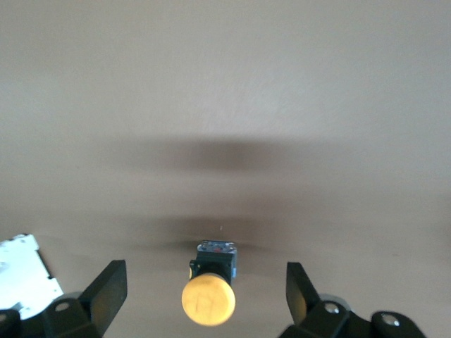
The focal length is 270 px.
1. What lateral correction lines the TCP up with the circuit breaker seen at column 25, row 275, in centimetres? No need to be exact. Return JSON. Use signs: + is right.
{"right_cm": -18}
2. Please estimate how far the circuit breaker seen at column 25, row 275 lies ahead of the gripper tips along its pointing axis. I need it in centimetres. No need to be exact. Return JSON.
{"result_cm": 9}
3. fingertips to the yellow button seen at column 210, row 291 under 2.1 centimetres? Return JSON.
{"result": false}
